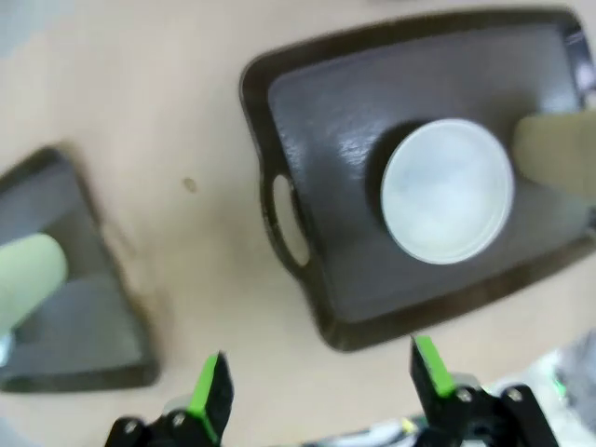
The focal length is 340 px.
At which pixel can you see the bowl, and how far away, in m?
(447, 189), 0.294 m

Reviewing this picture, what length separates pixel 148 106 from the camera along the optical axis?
0.267 m

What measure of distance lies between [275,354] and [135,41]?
34.4 cm

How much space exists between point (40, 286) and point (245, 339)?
8.47 inches

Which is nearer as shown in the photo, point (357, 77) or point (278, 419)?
point (357, 77)

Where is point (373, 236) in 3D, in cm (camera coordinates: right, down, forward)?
(7.9, 0.5, 32.0)

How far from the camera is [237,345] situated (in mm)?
345

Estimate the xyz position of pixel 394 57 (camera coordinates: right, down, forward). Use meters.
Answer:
(0.095, -0.162, 0.277)

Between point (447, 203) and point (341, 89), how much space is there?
0.145m

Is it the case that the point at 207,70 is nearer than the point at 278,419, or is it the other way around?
the point at 207,70

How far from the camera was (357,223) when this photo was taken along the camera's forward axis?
316 mm

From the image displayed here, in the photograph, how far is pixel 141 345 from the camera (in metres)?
0.330

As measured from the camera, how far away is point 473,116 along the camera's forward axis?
0.966ft

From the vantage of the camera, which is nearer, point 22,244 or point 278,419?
point 22,244

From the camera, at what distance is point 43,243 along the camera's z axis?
26.8 centimetres

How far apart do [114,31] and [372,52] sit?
0.787ft

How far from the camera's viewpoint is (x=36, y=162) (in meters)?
0.259

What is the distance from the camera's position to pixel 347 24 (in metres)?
0.257
